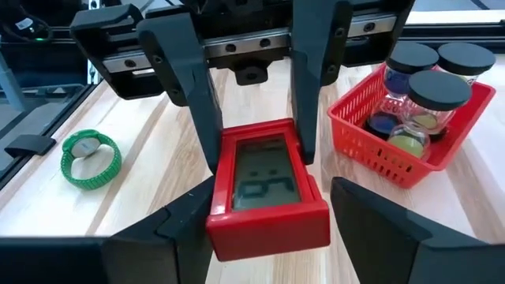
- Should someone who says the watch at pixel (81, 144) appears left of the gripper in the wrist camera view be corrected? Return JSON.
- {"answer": "no"}
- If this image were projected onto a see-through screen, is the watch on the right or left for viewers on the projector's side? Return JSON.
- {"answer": "left"}
